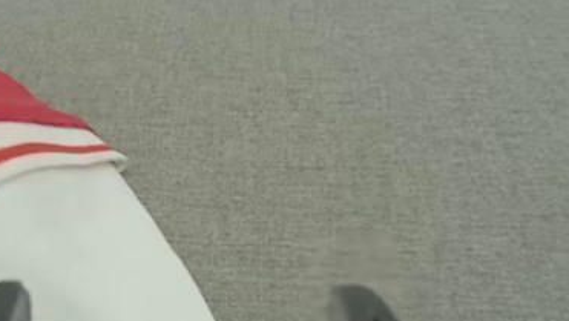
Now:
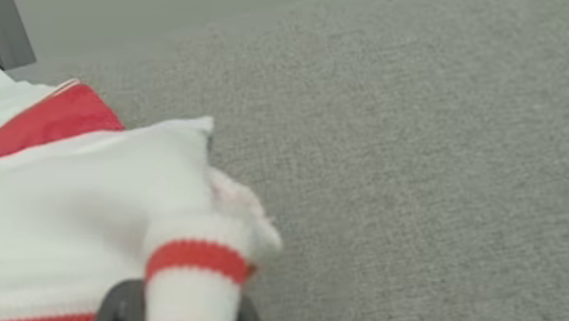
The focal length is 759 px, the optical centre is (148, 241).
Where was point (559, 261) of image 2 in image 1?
out of view
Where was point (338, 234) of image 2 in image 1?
[423, 166]
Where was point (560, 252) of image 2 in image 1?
out of view
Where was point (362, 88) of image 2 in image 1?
[454, 40]
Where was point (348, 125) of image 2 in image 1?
[439, 70]
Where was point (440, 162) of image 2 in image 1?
[528, 122]
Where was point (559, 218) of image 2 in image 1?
out of view
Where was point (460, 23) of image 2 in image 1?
[554, 3]
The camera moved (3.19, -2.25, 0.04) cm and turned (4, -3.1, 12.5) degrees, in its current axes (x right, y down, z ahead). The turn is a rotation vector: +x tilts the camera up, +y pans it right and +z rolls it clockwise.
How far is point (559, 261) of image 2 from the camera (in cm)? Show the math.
In image 1: out of view, so can't triangulate
Depth ~ 18.9 cm
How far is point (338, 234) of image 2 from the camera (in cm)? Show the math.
In image 1: (423, 166)
Lens distortion: small
Without the rotation = (423, 166) rotated by (-4, 3.1, -12.5) degrees = (450, 155)
Disparity in x = 450 - 338 = 112 px
Pixels from centre = 450 - 148 = 302 px
Depth = (focal length * move right - pixels from centre * move ahead) / disparity = (759 * 3.19 - 302 * 0.04) / 112 = (2421.21 - 12.08) / 112 = 2409.13 / 112 = 21.5 cm
